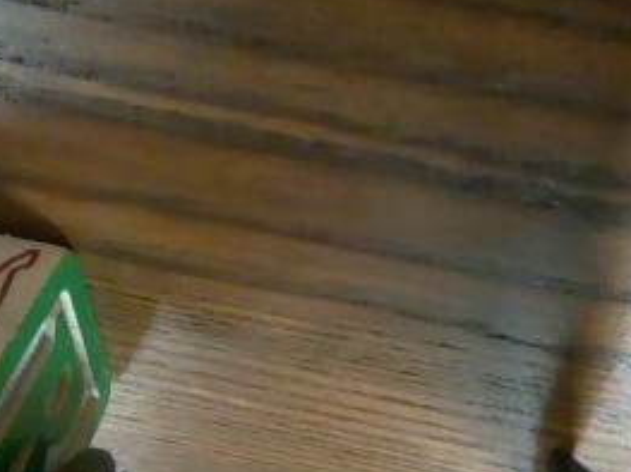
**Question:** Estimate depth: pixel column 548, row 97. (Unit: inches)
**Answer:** Approx. 2.4 in.

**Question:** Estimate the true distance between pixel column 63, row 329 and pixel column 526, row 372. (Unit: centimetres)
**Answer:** Approx. 5.1 cm.

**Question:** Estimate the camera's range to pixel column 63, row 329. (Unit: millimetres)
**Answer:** Approx. 88 mm.

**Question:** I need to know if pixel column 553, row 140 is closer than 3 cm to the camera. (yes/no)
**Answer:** No.

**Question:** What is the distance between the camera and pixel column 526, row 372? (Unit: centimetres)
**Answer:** Approx. 8.5 cm.

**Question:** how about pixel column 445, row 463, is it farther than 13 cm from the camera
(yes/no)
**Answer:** No.

